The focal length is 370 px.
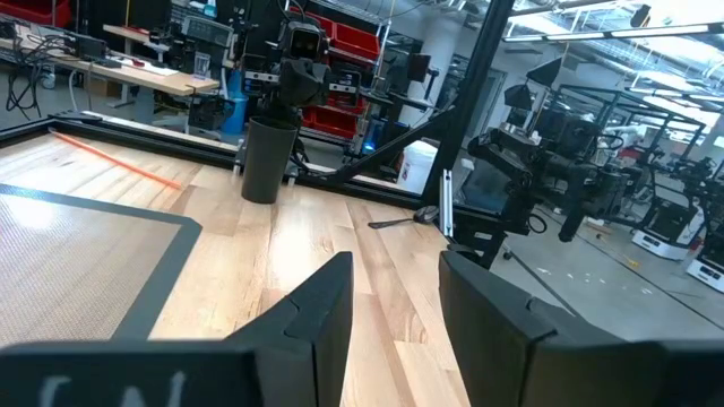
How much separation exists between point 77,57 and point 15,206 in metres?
1.665

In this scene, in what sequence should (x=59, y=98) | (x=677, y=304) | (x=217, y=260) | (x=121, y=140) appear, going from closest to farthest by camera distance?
(x=217, y=260) < (x=121, y=140) < (x=59, y=98) < (x=677, y=304)

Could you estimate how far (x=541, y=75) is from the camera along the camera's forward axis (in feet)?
13.551

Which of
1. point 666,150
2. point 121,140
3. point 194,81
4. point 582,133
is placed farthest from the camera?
point 666,150

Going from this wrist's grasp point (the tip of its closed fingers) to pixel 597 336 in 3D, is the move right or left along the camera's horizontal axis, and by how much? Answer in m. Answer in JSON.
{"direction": "right", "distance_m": 0.028}

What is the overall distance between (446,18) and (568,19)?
1.448 metres

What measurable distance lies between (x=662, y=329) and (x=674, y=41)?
10.259 ft

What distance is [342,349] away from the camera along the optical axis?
87 millimetres

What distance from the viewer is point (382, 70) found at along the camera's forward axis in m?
4.464

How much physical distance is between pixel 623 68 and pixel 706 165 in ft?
4.463

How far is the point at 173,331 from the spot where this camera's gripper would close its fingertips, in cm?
27.9

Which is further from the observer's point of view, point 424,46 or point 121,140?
point 424,46

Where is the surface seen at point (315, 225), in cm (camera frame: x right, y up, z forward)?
(-8.1, -3.0, 59.5)

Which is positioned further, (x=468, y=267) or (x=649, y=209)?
(x=649, y=209)

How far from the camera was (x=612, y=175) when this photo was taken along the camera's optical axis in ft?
2.348

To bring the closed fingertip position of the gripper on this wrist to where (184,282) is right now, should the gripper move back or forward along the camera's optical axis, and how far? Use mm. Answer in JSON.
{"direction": "forward", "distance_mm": 263}

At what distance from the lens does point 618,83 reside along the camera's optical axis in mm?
4189

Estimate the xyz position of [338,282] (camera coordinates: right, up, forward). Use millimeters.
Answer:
(-6, -17, 84)

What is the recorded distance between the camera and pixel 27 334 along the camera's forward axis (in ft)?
0.872

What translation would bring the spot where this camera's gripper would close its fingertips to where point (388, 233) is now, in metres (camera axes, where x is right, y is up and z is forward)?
(0.032, -0.028, 0.548)

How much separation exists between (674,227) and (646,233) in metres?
0.264

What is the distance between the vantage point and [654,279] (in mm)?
3776

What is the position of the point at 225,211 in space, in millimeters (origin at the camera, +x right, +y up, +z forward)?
(-208, -8, 545)

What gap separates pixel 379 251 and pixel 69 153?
50.9cm

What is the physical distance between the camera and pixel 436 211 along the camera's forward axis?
2.590 ft

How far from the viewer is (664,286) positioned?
3.695 metres

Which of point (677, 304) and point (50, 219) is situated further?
point (677, 304)
